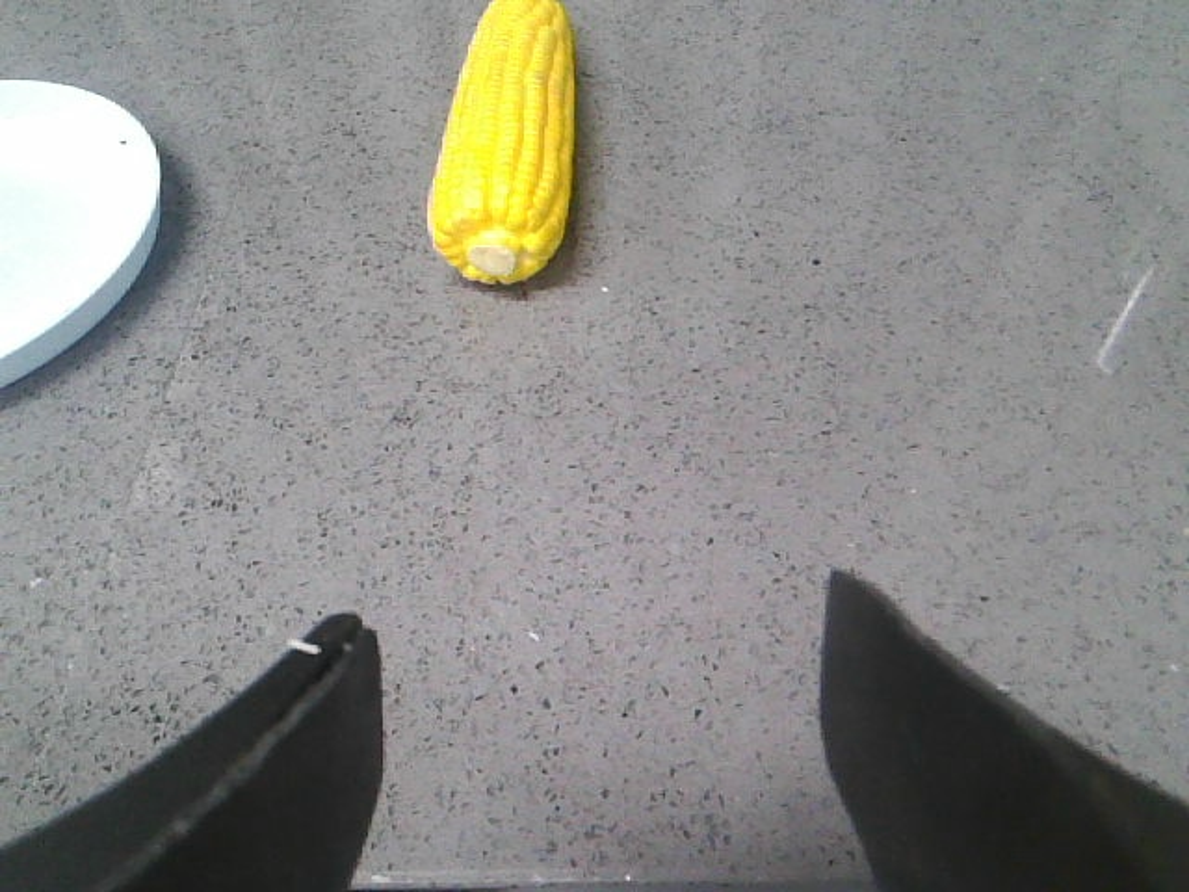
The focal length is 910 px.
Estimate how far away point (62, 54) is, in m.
0.45
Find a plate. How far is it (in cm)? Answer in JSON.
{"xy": [56, 212], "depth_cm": 37.8}
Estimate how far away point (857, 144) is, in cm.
40.1
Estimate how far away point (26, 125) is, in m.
0.40
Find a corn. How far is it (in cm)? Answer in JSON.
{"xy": [504, 136], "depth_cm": 33.6}
